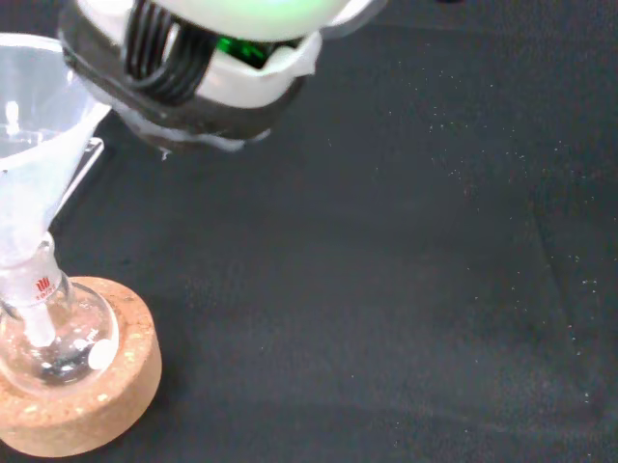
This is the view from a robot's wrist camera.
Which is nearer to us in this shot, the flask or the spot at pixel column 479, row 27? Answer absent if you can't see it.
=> the flask
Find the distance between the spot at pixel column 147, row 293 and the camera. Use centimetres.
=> 31.6 centimeters
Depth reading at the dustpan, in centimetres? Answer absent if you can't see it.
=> absent
